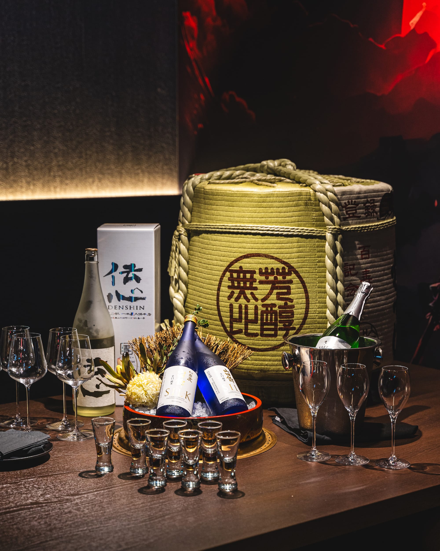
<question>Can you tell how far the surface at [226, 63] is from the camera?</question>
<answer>It's about 3.0 meters away.</answer>
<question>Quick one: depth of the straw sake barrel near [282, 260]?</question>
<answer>That's 2.2 meters.</answer>
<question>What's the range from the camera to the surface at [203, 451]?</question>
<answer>Looks like 1.8 meters.</answer>
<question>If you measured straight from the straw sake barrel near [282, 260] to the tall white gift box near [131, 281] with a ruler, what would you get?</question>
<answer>Around 0.4 meters.</answer>
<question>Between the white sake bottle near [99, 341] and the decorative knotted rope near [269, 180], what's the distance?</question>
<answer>roughly 0.6 meters</answer>
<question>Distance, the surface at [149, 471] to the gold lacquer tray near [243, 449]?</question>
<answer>Looks like 0.2 meters.</answer>
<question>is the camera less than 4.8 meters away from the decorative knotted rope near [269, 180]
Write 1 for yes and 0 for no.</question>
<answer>1</answer>
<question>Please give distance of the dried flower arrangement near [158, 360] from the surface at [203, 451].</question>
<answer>0.3 meters</answer>
